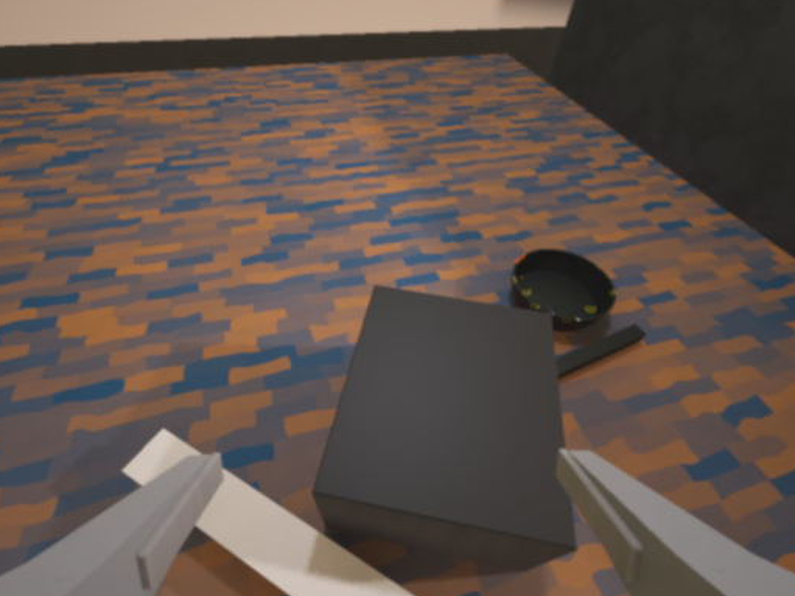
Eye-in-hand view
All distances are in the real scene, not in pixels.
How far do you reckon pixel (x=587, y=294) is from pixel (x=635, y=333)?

1.9 inches

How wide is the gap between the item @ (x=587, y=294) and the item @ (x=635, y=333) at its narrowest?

0.5 inches

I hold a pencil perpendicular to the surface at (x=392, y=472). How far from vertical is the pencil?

0 degrees

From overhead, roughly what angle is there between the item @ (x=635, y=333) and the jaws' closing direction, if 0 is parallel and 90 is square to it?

25 degrees

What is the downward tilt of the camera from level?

47 degrees

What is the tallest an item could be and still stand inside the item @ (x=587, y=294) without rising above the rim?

0.7 inches

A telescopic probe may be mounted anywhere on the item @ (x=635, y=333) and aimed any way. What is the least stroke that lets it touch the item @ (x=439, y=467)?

0.7 inches

